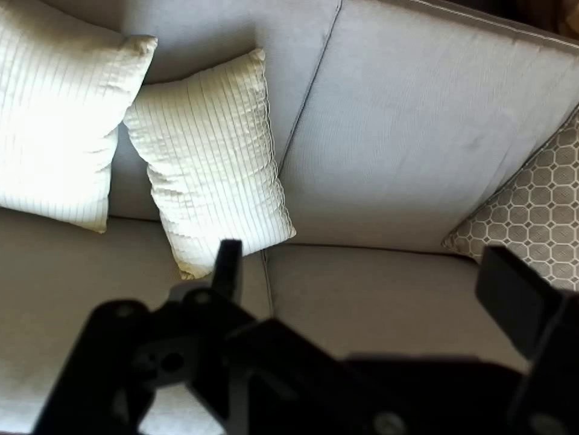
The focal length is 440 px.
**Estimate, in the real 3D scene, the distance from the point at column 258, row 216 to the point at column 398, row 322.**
approx. 46.5 cm

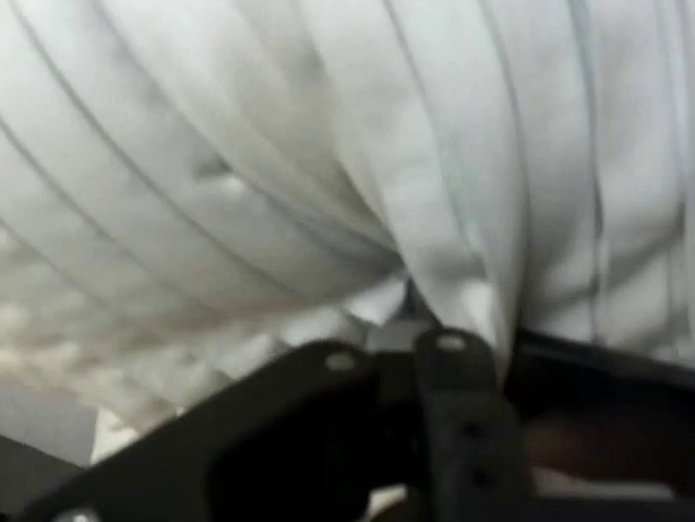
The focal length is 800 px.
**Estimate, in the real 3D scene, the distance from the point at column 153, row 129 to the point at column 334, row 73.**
approx. 3.1 cm

